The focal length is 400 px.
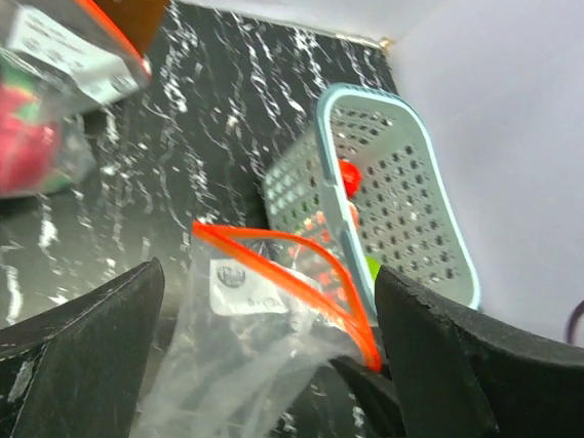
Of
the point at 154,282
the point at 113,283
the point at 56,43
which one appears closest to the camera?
the point at 113,283

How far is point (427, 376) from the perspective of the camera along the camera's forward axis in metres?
0.10

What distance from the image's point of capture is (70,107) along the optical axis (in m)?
0.36

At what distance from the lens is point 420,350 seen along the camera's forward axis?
4.02 inches

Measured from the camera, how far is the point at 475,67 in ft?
2.69

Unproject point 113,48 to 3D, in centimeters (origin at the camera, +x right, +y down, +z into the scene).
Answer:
(-17.5, -16.7, 38.3)

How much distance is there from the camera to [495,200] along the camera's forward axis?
2.659 feet

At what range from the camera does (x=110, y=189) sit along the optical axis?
0.45 m

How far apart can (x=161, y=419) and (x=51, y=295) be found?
16.2 centimetres

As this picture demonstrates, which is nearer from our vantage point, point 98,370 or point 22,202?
point 98,370

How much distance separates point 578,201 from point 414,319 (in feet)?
2.49

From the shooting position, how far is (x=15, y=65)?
0.996 feet

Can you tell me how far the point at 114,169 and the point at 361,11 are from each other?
0.62m

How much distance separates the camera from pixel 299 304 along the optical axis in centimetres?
28.0

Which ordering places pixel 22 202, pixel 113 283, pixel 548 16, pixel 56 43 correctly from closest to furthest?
pixel 113 283
pixel 56 43
pixel 22 202
pixel 548 16

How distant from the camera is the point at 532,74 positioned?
74.5 cm

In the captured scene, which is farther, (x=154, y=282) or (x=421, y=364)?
(x=154, y=282)

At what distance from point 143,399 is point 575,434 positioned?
0.41 meters

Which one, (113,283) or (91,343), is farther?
(113,283)

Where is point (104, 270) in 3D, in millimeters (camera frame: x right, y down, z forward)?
(-198, 54, 413)

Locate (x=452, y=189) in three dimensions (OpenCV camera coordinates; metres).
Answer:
(0.341, -0.063, 0.875)

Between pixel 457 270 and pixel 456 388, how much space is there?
465 mm

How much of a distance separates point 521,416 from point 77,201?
44.9 cm
